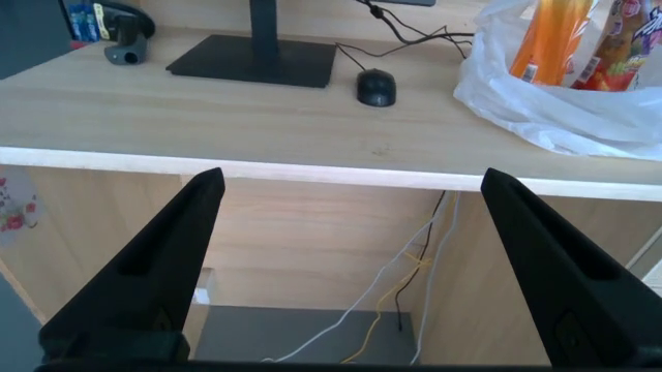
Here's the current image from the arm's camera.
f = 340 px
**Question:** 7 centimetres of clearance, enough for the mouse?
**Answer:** yes

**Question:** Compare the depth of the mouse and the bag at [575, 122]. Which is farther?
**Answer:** the mouse

